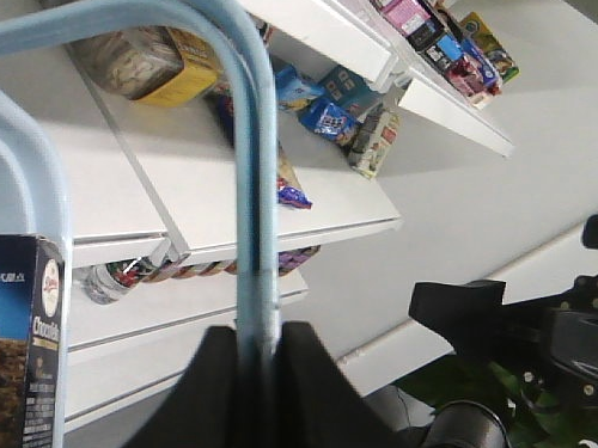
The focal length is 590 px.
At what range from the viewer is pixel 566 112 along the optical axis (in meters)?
1.437

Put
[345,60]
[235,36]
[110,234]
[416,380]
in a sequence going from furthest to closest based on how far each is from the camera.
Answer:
[416,380] → [110,234] → [345,60] → [235,36]

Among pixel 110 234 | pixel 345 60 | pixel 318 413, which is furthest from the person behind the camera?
pixel 110 234

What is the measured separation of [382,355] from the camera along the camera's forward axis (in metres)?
1.654

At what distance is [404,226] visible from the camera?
1.614 m

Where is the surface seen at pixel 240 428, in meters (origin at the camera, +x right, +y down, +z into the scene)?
(-0.010, 0.034, 0.099)

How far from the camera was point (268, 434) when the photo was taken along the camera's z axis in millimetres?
101

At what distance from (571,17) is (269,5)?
4.309 ft

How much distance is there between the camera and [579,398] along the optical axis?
1.121 ft

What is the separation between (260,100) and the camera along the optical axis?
110mm

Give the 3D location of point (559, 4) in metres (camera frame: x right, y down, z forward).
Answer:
(0.603, -0.513, 1.432)

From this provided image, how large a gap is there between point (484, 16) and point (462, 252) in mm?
591

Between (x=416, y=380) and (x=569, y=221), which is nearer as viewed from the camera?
(x=569, y=221)

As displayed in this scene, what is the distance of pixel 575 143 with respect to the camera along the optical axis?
1.433 meters

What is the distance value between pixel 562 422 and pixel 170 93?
1425mm

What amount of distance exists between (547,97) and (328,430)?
1.529 m

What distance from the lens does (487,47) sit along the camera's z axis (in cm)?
111.6

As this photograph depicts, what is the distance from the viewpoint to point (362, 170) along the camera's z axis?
1.360 meters

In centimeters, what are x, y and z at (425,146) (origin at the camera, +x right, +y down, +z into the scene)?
(33.1, -20.4, 158.5)

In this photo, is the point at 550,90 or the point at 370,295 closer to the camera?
the point at 550,90

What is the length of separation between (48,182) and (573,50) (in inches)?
56.45

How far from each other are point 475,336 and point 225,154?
1.802 ft

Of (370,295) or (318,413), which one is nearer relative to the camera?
(318,413)
